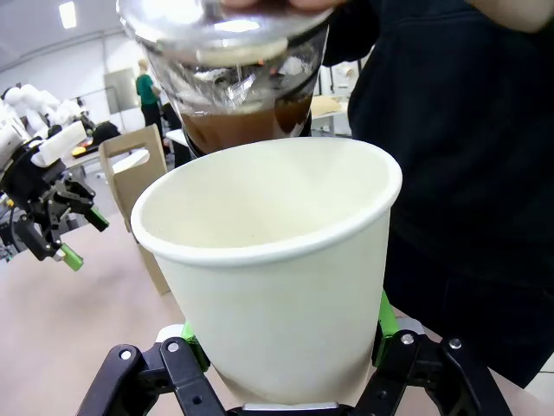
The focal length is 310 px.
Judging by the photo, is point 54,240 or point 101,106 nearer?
point 54,240

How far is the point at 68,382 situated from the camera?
28.6 centimetres

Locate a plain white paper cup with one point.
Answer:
(268, 277)

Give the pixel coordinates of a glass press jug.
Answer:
(221, 42)

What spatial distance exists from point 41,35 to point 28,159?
5.354 metres

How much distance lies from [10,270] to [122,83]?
20.020ft

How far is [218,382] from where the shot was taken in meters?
0.289

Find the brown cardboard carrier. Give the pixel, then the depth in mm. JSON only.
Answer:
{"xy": [138, 165], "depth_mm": 447}

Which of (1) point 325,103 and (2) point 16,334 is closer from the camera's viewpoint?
(2) point 16,334

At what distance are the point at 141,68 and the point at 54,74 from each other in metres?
2.163

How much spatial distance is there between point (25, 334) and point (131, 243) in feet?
0.940

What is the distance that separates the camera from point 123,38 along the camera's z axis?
16.796 feet

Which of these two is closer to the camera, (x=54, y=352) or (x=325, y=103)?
(x=54, y=352)

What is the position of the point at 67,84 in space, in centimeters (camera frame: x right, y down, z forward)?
(-404.5, -251.0, 473.3)

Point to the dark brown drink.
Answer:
[242, 121]

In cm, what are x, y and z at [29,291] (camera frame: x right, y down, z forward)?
(-48.5, 15.0, 46.8)

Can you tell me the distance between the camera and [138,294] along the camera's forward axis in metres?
0.442

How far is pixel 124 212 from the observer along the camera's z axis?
1.422 ft

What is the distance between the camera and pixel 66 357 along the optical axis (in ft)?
1.063

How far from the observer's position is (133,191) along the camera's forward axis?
17.59 inches

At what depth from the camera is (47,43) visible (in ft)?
12.773
